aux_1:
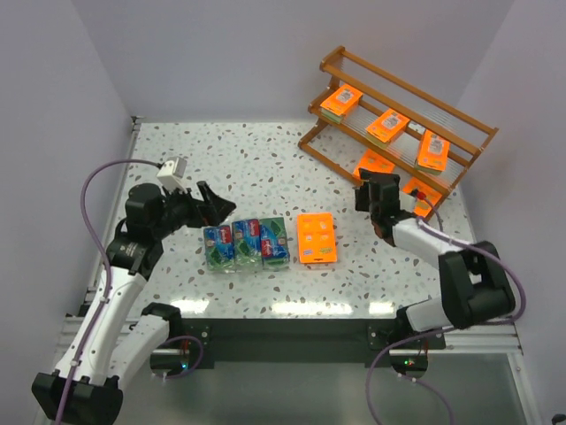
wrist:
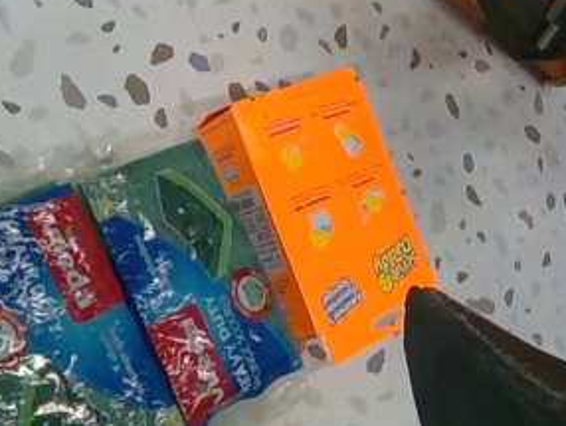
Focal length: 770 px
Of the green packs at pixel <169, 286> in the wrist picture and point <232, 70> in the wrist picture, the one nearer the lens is the green packs at pixel <169, 286> in the wrist picture.
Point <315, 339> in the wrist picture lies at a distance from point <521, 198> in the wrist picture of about 10.0 inches.
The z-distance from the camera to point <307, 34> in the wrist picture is 20.7 inches.
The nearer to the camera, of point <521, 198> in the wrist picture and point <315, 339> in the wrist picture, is point <315, 339> in the wrist picture.
